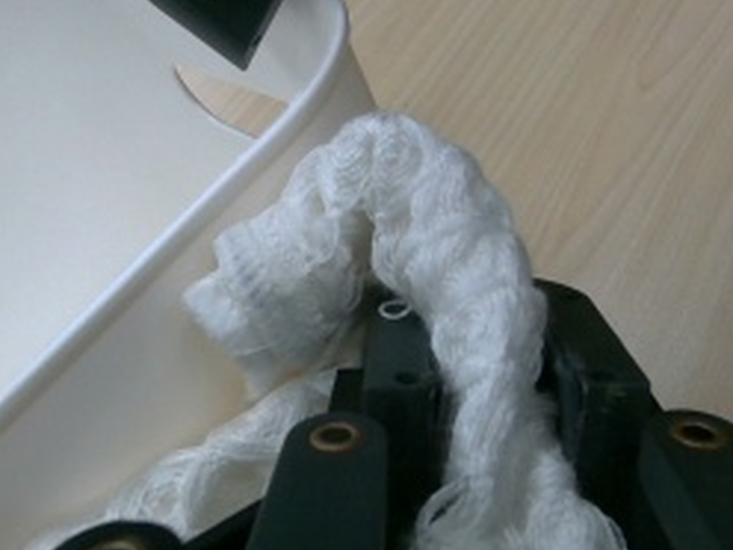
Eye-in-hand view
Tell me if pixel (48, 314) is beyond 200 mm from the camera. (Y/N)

Y

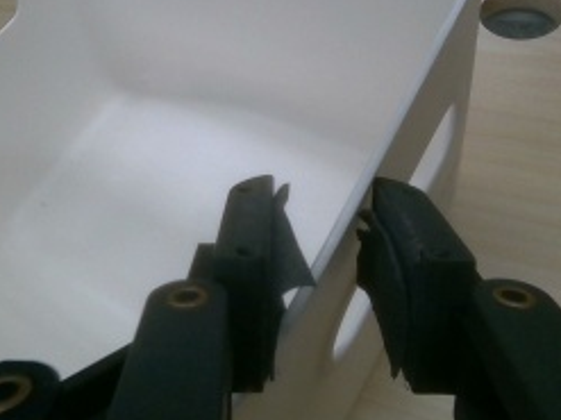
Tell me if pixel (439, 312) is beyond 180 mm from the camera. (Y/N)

N

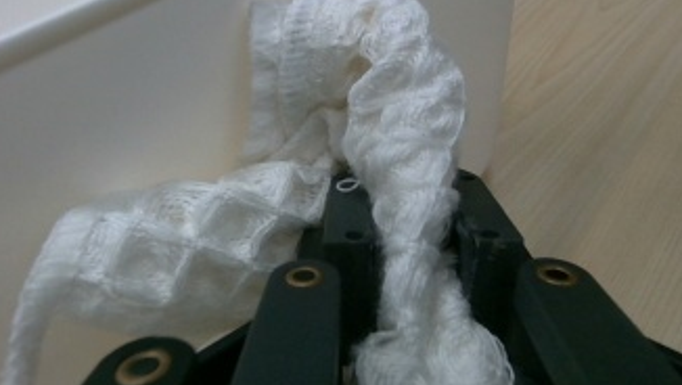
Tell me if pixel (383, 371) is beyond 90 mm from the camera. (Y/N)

N

